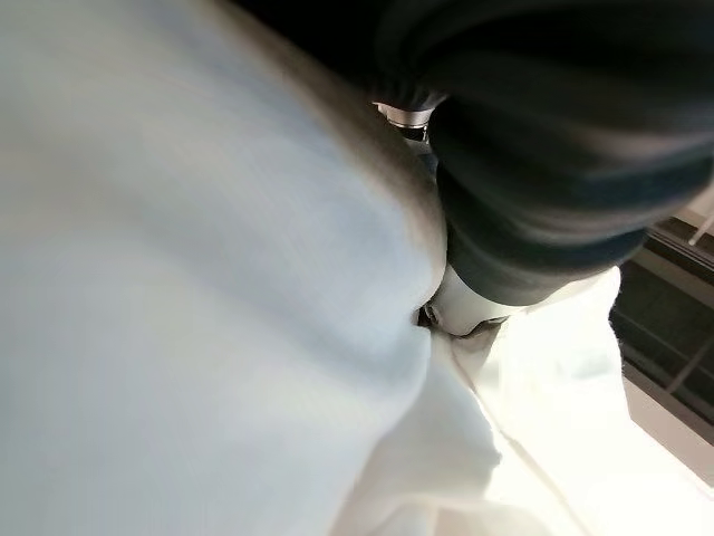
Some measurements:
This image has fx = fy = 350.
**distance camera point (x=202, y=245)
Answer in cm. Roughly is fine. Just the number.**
8

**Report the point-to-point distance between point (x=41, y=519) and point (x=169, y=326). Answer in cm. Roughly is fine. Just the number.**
4

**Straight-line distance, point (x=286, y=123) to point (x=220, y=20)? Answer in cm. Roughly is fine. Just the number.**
2

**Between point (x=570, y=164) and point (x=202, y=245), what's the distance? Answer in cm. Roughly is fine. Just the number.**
7

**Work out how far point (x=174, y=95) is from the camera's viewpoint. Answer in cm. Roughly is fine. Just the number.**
7

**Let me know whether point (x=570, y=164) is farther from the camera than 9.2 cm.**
no

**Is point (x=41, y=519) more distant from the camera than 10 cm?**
no

